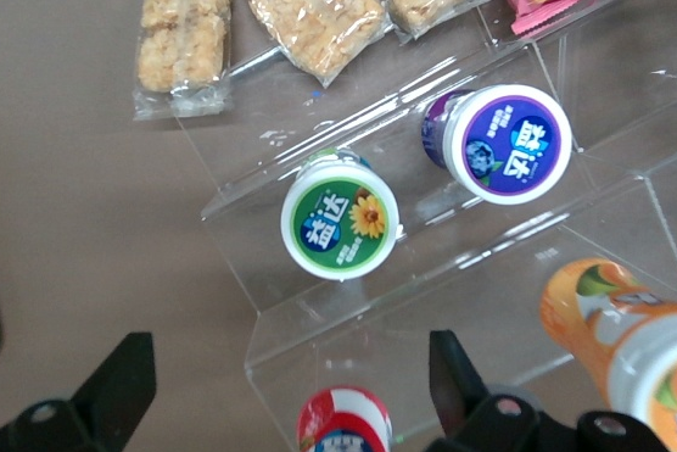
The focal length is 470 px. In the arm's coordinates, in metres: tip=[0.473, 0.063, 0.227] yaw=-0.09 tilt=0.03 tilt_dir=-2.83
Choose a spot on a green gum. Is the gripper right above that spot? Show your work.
Green gum: pixel (340, 222)
Where the gripper would land: (309, 269)
Error right in the picture ≈ 0.014 m
Error up in the picture ≈ 0.022 m
Picture right, in the arm's axes = (cos(yaw), sin(yaw)) = (cos(-0.09), sin(-0.09)) = (0.996, -0.090)
Picture up, in the arm's axes = (-sin(yaw), cos(yaw)) = (0.090, 0.996)
Move = error right * picture right + error up * picture up = 0.014 * (0.996, -0.090) + 0.022 * (0.090, 0.996) = (0.016, 0.021) m
New position = tip + move = (0.473, 0.063) + (0.016, 0.021) = (0.489, 0.084) m
Distance to move = sqrt(0.016^2 + 0.021^2) = 0.026 m
Lined up (within 0.02 m)? 0.026 >= 0.02, so no
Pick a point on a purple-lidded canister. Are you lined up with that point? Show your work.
Purple-lidded canister: pixel (505, 141)
Where the gripper would land: (309, 269)
Error right in the picture ≈ 0.089 m
Error up in the picture ≈ 0.058 m
Picture right, in the arm's axes = (cos(yaw), sin(yaw)) = (cos(-0.09), sin(-0.09)) = (0.996, -0.090)
Picture up, in the arm's axes = (-sin(yaw), cos(yaw)) = (0.090, 0.996)
Move = error right * picture right + error up * picture up = 0.089 * (0.996, -0.090) + 0.058 * (0.090, 0.996) = (0.094, 0.050) m
New position = tip + move = (0.473, 0.063) + (0.094, 0.050) = (0.567, 0.113) m
Distance to move = sqrt(0.094^2 + 0.050^2) = 0.106 m
Lined up (within 0.02 m)? 0.106 >= 0.02, so no
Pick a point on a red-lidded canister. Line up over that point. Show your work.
Red-lidded canister: pixel (345, 430)
Where the gripper would land: (309, 269)
Error right in the picture ≈ 0.015 m
Error up in the picture ≈ -0.076 m
Picture right, in the arm's axes = (cos(yaw), sin(yaw)) = (cos(-0.09), sin(-0.09)) = (0.996, -0.090)
Picture up, in the arm's axes = (-sin(yaw), cos(yaw)) = (0.090, 0.996)
Move = error right * picture right + error up * picture up = 0.015 * (0.996, -0.090) + (-0.076) * (0.090, 0.996) = (0.008, -0.077) m
New position = tip + move = (0.473, 0.063) + (0.008, -0.077) = (0.481, -0.014) m
Distance to move = sqrt(0.008^2 + (-0.077)^2) = 0.077 m
Lined up to begin with (within 0.02 m)? 0.077 >= 0.02, so no
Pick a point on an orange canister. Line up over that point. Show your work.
Orange canister: pixel (648, 352)
Where the gripper would land: (309, 269)
Error right in the picture ≈ 0.124 m
Error up in the picture ≈ -0.014 m
Picture right, in the arm's axes = (cos(yaw), sin(yaw)) = (cos(-0.09), sin(-0.09)) = (0.996, -0.090)
Picture up, in the arm's axes = (-sin(yaw), cos(yaw)) = (0.090, 0.996)
Move = error right * picture right + error up * picture up = 0.124 * (0.996, -0.090) + (-0.014) * (0.090, 0.996) = (0.122, -0.025) m
New position = tip + move = (0.473, 0.063) + (0.122, -0.025) = (0.595, 0.038) m
Distance to move = sqrt(0.122^2 + (-0.025)^2) = 0.125 m
Lined up to begin with (within 0.02 m)? 0.125 >= 0.02, so no
